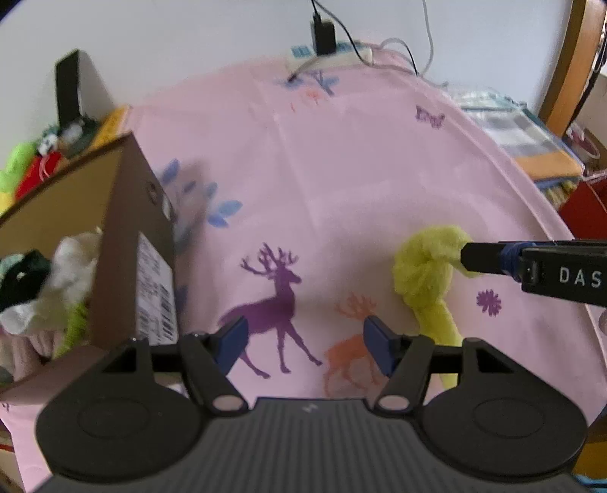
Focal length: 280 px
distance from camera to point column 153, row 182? 23.7 centimetres
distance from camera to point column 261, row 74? 45.1 centimetres
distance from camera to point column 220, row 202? 28.4 centimetres
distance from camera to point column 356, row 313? 21.3 centimetres
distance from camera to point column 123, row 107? 45.2 centimetres
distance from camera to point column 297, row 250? 24.6 centimetres
